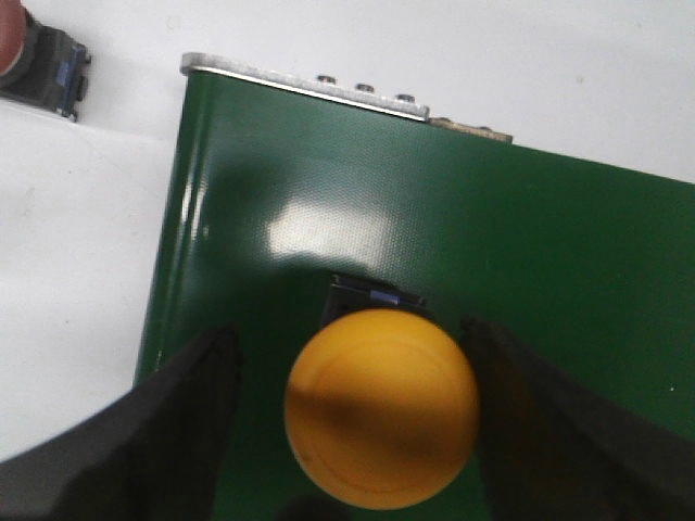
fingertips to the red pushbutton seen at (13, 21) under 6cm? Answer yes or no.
No.
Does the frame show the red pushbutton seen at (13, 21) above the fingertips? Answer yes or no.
Yes.
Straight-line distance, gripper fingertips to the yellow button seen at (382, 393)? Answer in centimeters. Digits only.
1.4
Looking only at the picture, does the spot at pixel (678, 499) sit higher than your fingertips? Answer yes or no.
No.
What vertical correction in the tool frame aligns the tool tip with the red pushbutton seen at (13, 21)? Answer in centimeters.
up 7.6
